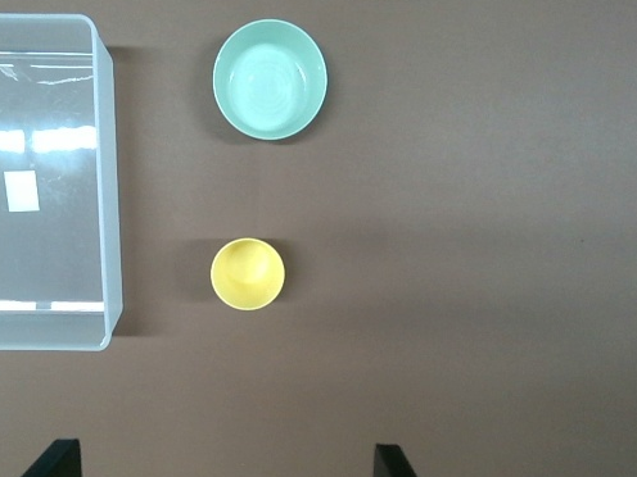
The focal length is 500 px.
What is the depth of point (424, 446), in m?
0.662
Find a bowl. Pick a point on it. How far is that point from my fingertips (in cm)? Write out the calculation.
Where the fingertips would meet: pixel (228, 471), depth ≈ 16.4 cm
Bowl: pixel (271, 69), depth ≈ 55.9 cm
Forward = object depth - fingertip depth = 55.9 - 16.4 = 39.5 cm
Right of the fingertips ≈ 2.4 cm
Down from the fingertips ≈ -30.4 cm
Distance = sqrt(forward^2 + right^2 + down^2) = sqrt(39.5^2 + 2.4^2 + (-30.4)^2) = 49.9 cm
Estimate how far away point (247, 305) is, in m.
0.536
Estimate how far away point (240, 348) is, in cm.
62.3
